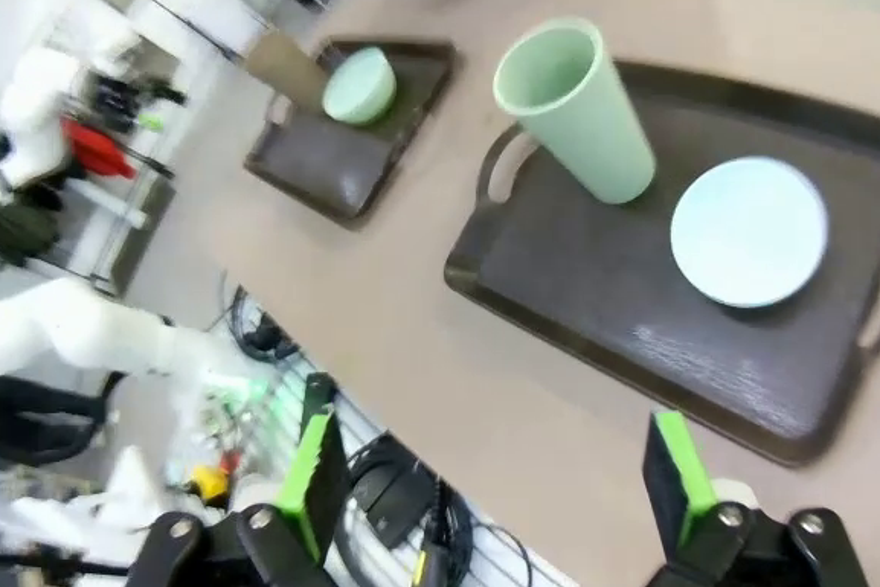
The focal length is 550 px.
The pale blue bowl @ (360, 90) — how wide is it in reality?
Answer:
The real-world width of the pale blue bowl @ (360, 90) is close to 107 millimeters.
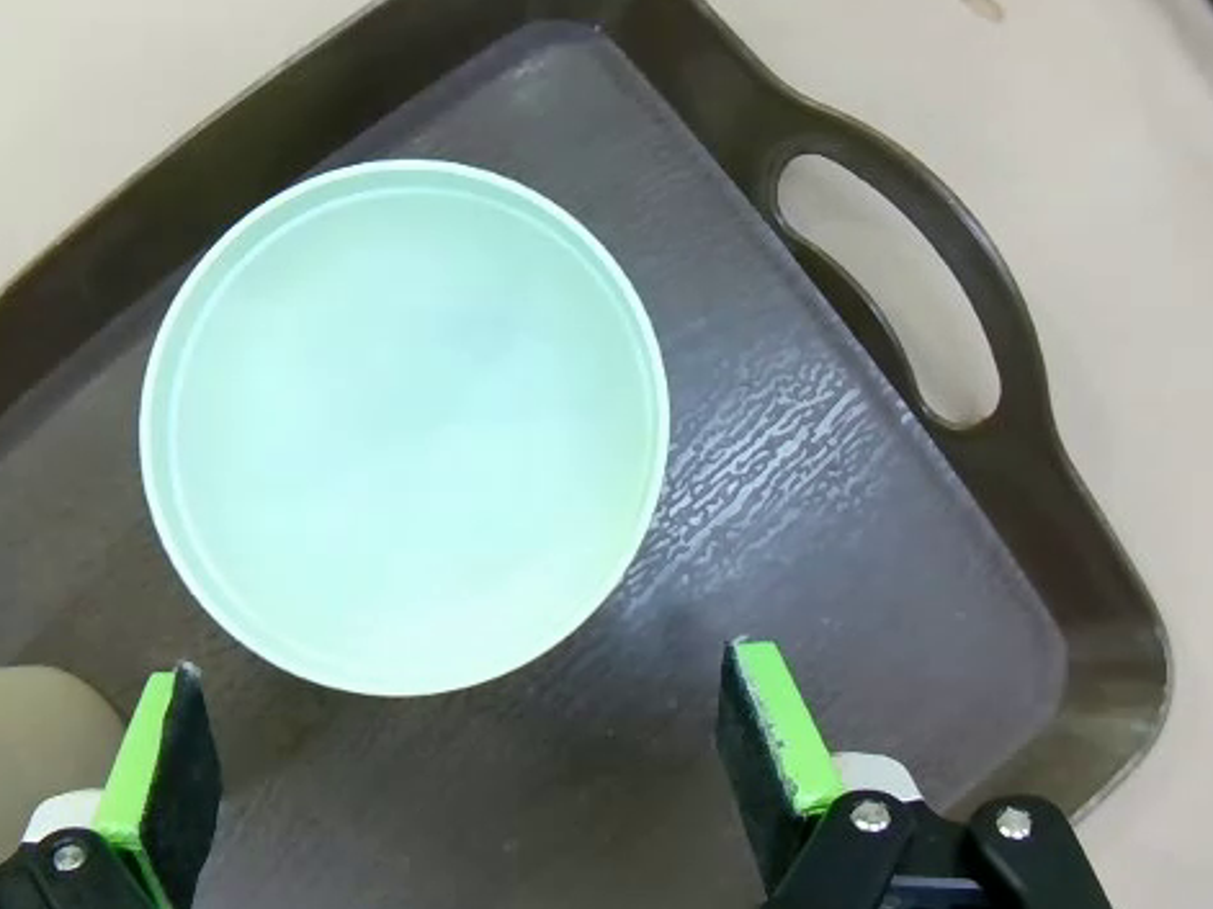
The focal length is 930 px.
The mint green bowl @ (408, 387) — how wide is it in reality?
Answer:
The real-world width of the mint green bowl @ (408, 387) is close to 113 millimeters.
